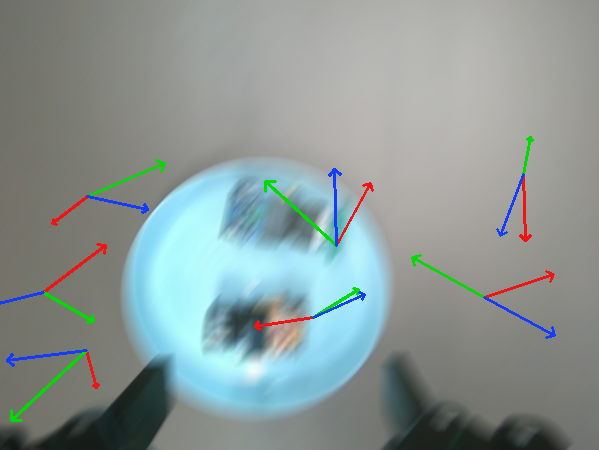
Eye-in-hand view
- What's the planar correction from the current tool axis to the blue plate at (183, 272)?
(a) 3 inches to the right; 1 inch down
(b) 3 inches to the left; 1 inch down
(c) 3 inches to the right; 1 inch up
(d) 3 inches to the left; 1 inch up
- (d) 3 inches to the left; 1 inch up
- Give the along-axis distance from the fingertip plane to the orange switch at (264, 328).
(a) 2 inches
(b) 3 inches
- (b) 3 inches
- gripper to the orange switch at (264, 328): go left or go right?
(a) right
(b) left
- (b) left
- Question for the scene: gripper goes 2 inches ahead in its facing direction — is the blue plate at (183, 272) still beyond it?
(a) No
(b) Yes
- (b) Yes
